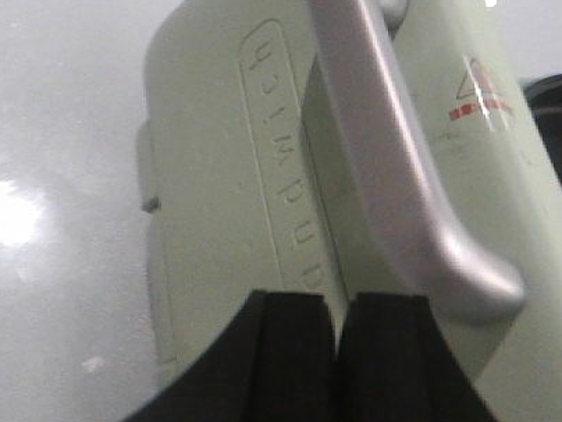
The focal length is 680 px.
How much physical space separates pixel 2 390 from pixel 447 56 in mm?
284

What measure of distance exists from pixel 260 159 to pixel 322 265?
0.052 metres

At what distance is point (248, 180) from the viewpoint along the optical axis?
25.4 cm

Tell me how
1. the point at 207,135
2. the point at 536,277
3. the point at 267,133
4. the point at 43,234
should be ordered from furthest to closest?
the point at 43,234 → the point at 207,135 → the point at 267,133 → the point at 536,277

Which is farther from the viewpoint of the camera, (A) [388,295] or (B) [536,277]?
(B) [536,277]

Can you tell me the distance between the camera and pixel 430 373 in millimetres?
93

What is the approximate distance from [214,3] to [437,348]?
220 millimetres

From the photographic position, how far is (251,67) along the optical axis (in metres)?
0.260

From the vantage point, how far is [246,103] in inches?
10.25

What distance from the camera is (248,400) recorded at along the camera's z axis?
0.281 ft

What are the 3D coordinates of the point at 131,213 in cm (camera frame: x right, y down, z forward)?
(-8.9, 0.1, 41.8)

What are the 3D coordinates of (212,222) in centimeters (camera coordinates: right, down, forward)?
(-2.7, 0.4, 27.1)

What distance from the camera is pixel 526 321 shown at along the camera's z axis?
16.0cm

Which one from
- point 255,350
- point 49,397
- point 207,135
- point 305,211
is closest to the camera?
point 255,350

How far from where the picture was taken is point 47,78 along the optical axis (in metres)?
0.447

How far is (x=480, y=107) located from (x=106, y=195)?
0.287m

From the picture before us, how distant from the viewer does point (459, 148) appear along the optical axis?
0.183m

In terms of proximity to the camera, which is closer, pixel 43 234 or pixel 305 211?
pixel 305 211

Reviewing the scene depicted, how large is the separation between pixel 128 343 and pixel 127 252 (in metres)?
0.053

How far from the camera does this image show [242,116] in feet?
0.859

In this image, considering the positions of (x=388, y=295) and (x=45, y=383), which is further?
(x=45, y=383)

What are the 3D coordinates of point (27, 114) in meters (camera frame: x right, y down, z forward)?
(-0.154, -0.059, 0.432)

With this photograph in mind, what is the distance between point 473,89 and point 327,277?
7.4 cm
